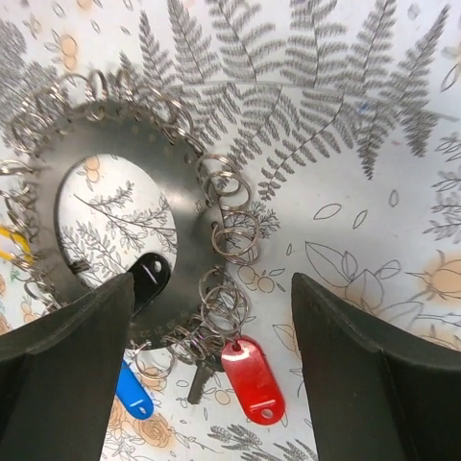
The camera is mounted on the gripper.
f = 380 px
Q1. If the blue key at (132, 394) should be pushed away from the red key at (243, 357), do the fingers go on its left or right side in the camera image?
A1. right

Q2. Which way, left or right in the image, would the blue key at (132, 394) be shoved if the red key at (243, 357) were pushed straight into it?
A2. left

